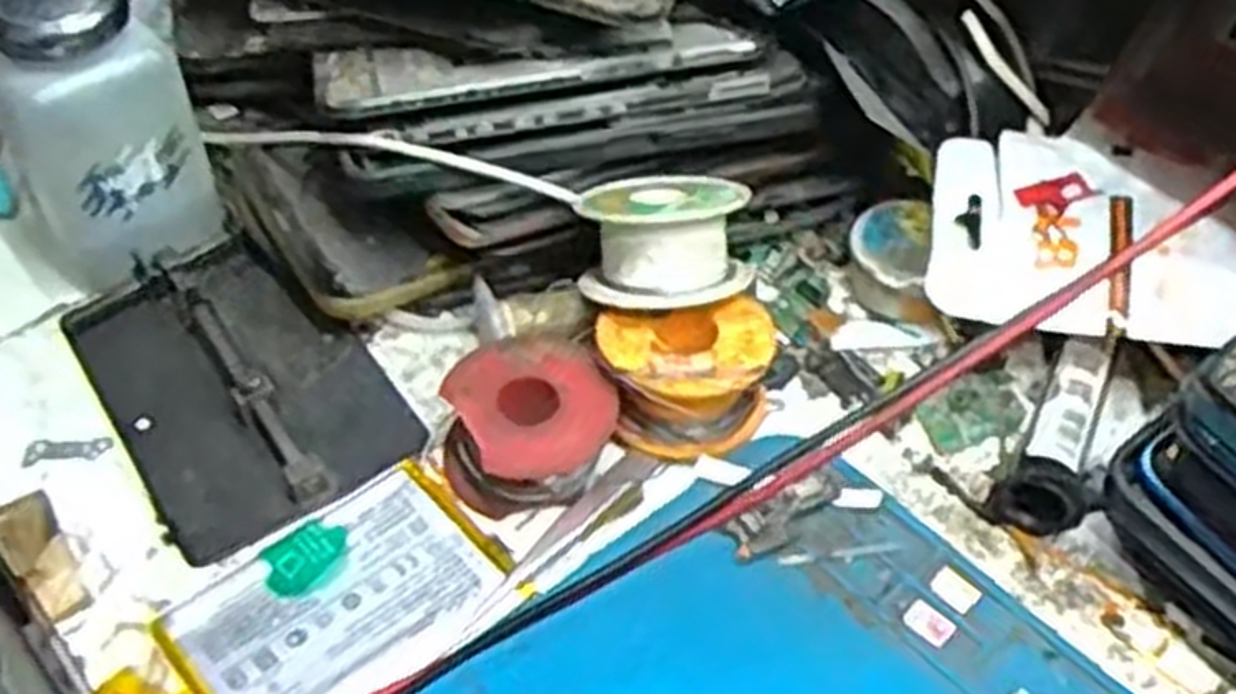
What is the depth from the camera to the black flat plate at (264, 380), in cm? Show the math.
Opposite edges: (183, 262), (312, 511)
Physical span parallel to the image plane ≈ 8.9 cm
Span in the image = √((312 - 183)² + (511 - 262)²) = 280 px
Focal length ≈ 1310 px
Distance = focal length × physical span / span in the image = 1310 × 8.9 / 280 = 41.6 cm
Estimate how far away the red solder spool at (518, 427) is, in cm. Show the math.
Opposite edges: (526, 334), (526, 510)
Physical span parallel to the image plane ≈ 5.3 cm
Span in the image = 510 - 334 = 176 px
Distance = focal length × physical span / span in the image = 1310 × 5.3 / 176 = 39.4 cm
